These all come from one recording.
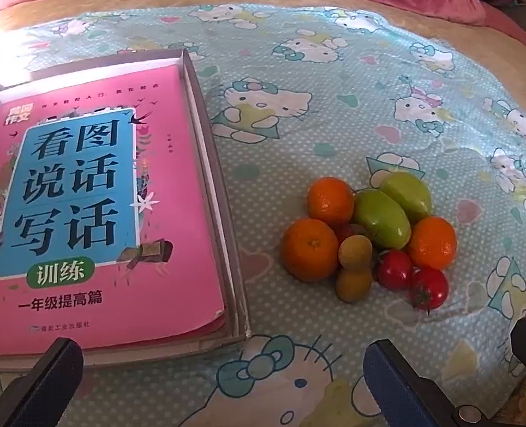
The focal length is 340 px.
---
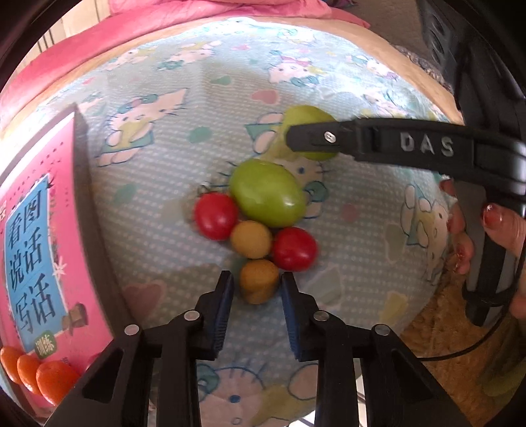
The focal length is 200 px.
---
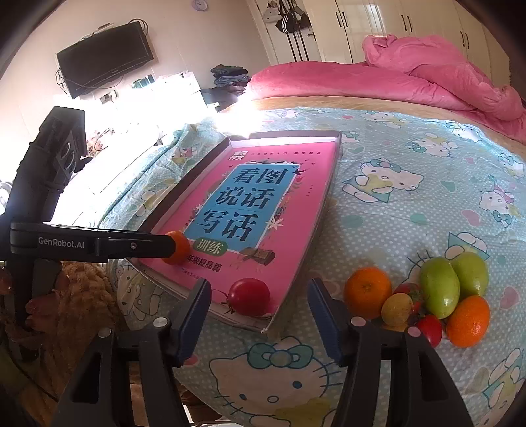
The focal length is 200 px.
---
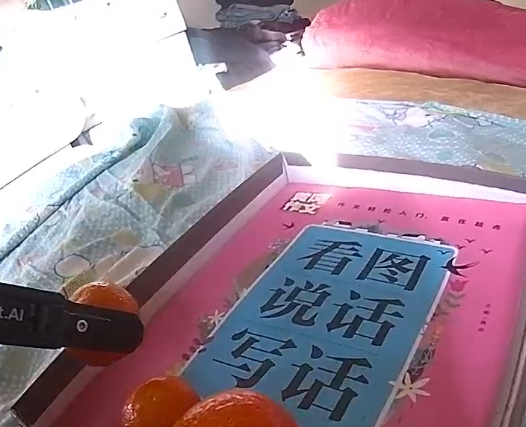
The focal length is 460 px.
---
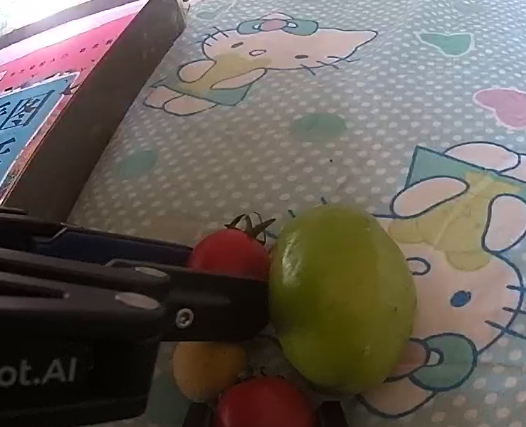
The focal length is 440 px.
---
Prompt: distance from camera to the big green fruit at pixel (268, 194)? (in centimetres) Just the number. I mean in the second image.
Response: 12.1

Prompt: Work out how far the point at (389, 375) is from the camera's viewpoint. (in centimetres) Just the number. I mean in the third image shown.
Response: 9.6

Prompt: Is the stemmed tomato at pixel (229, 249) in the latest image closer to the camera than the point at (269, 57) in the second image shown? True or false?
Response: True.

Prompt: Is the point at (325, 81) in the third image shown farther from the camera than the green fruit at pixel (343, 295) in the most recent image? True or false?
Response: True.

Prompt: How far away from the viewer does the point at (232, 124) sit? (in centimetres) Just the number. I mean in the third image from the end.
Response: 53.6

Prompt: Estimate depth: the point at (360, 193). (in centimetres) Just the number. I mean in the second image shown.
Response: 15.3

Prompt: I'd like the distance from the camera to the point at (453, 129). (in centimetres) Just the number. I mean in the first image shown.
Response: 37.3

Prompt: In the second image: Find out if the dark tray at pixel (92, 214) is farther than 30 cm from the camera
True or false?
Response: False.

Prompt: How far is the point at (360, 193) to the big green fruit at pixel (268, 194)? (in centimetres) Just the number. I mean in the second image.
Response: 8.5

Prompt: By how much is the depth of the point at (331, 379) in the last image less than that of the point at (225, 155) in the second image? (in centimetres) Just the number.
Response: 5.3

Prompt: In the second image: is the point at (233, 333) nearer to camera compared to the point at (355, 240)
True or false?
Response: True.

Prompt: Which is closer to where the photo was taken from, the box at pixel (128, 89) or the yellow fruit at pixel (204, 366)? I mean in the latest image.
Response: yellow fruit

